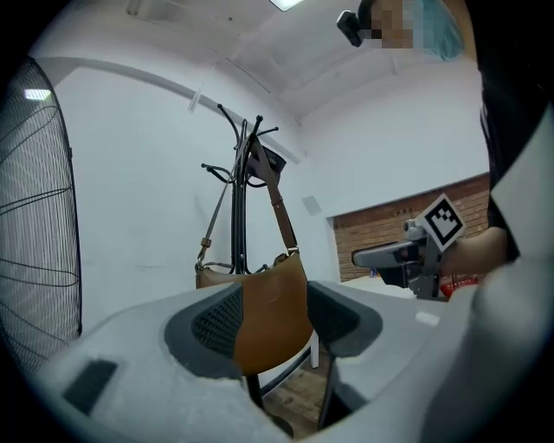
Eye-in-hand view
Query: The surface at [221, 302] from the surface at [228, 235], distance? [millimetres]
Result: 700
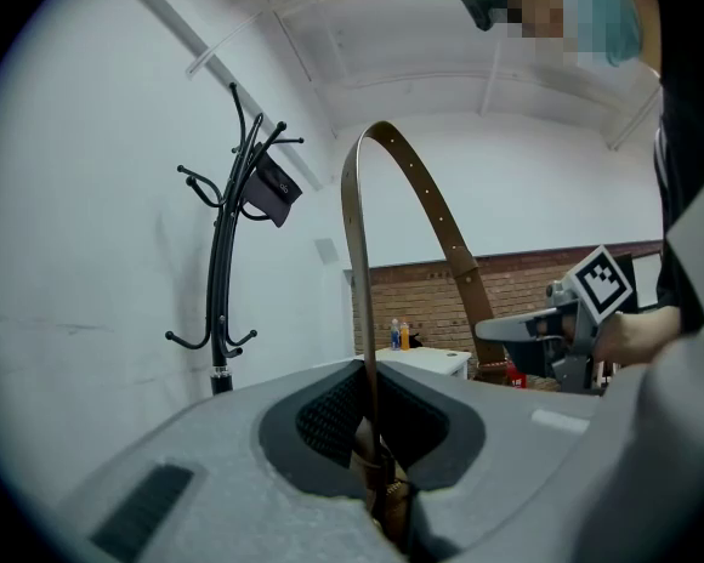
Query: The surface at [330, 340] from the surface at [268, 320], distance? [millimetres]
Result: 688
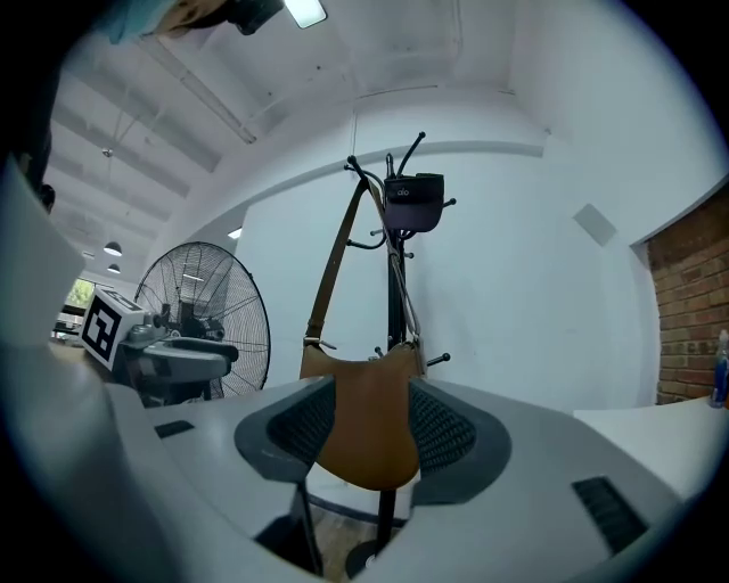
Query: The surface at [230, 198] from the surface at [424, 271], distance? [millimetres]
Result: 1915
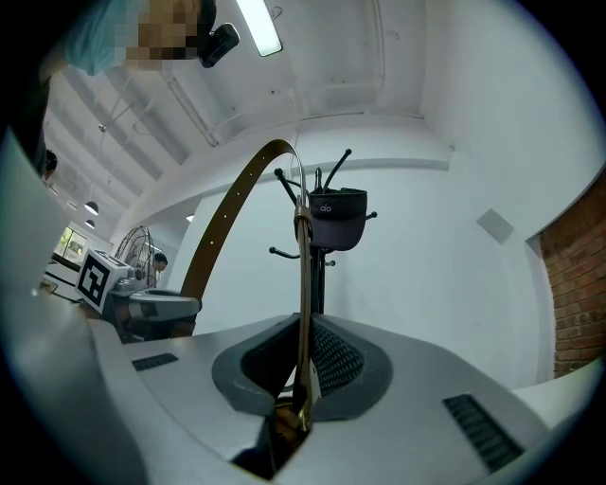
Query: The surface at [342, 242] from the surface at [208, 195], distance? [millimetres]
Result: 1508
